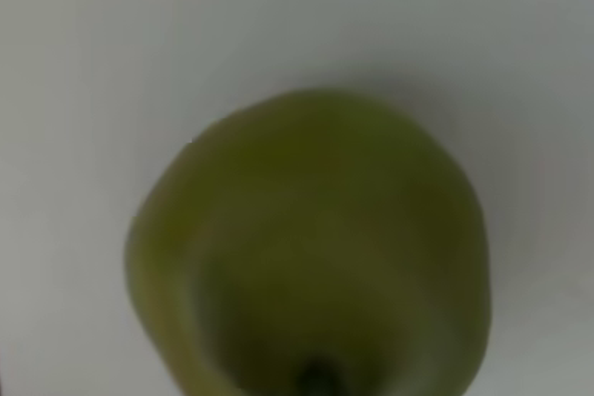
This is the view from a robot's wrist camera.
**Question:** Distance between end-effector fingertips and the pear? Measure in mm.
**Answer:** 23 mm

